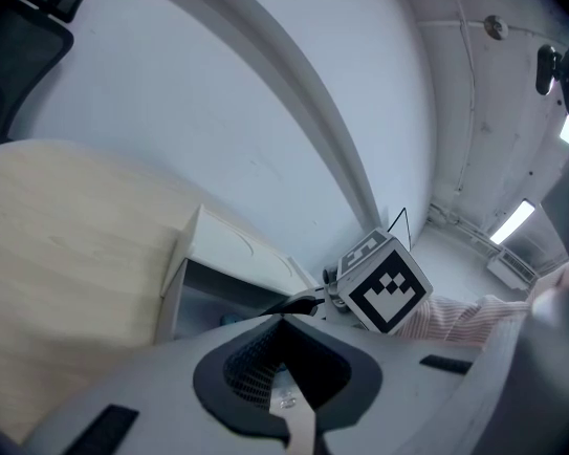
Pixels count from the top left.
**closer one? point (379, 321) / point (241, 243)**
Point (379, 321).

